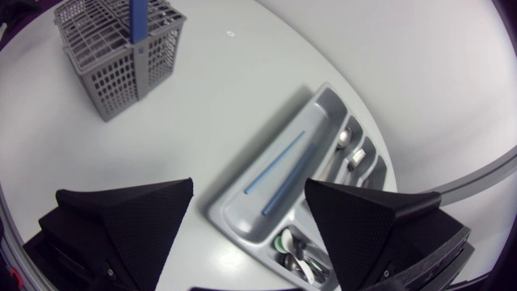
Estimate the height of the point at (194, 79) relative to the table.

0 mm.

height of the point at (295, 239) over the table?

17 mm.

